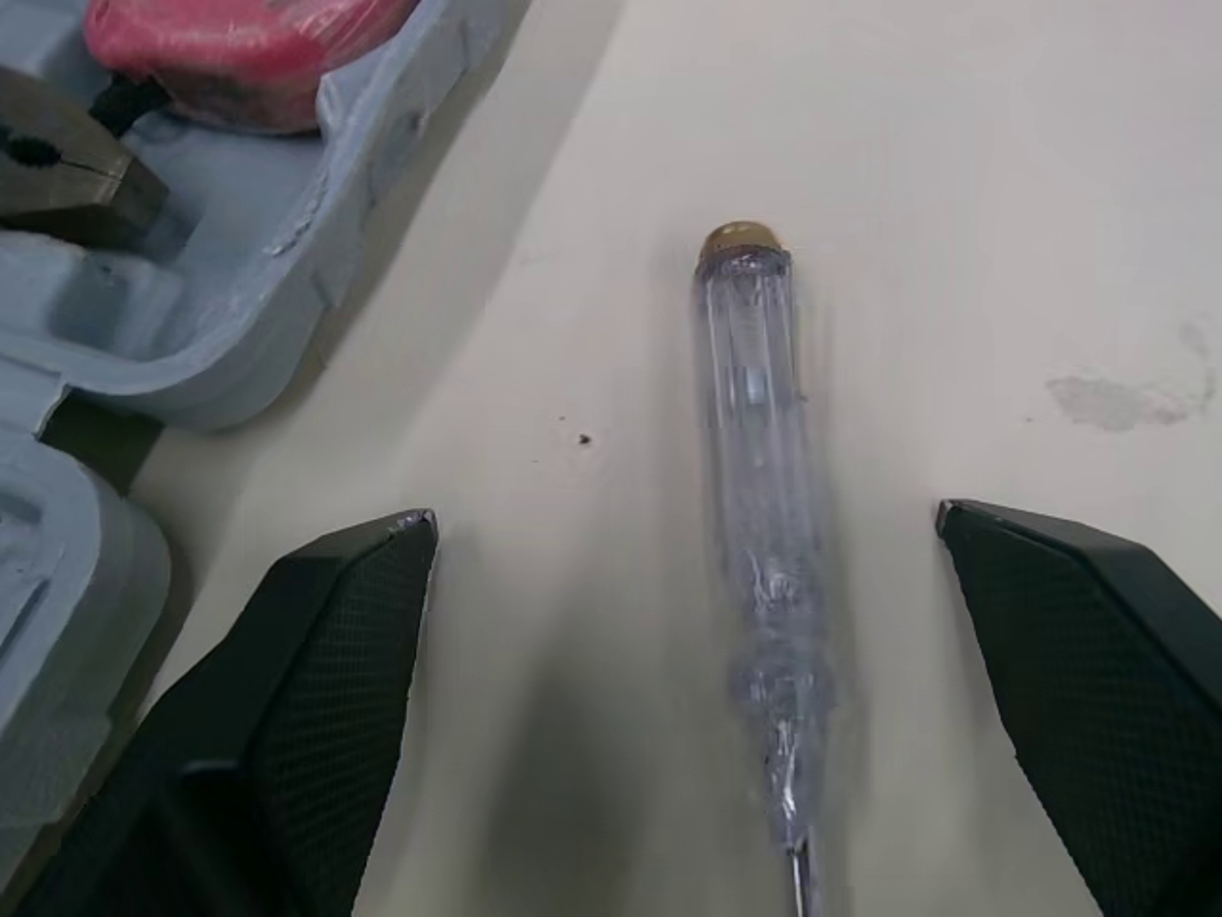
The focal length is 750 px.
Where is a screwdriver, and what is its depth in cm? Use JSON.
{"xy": [770, 539], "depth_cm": 10.4}
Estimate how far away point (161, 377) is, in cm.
9.6
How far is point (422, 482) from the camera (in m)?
0.113
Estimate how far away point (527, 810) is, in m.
0.096
